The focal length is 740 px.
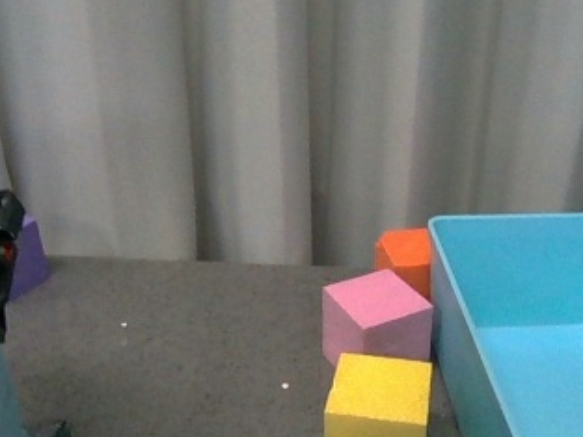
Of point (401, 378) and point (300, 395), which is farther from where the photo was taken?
point (300, 395)

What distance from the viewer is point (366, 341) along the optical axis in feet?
1.642

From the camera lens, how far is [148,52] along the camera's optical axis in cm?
63.0

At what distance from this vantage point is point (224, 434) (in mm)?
492

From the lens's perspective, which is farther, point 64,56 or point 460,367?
point 64,56

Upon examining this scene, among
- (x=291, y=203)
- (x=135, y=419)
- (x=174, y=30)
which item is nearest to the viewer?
(x=135, y=419)

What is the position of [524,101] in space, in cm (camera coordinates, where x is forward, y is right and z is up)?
(66.1, 20.6, 10.3)

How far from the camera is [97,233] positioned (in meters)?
0.721

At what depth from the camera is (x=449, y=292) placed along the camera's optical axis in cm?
48.1

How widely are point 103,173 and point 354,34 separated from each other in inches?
10.08

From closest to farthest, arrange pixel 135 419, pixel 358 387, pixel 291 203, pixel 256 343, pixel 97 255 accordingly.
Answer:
1. pixel 358 387
2. pixel 135 419
3. pixel 256 343
4. pixel 291 203
5. pixel 97 255

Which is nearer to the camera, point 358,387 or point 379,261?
point 358,387

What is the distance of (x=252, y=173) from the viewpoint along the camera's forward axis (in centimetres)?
67.9

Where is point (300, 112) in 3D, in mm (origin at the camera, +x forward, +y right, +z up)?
(648, 8, 90)

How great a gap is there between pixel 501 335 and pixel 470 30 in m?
0.267

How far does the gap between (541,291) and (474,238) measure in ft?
0.249

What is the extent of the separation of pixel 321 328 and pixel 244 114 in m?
0.198

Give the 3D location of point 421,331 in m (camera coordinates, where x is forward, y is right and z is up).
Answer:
(0.522, 0.093, -0.081)

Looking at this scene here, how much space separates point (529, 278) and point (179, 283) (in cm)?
30.4

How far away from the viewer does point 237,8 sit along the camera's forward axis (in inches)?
24.12

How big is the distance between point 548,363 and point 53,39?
18.96 inches

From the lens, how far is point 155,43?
63.0cm

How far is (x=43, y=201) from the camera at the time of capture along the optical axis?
72.3cm
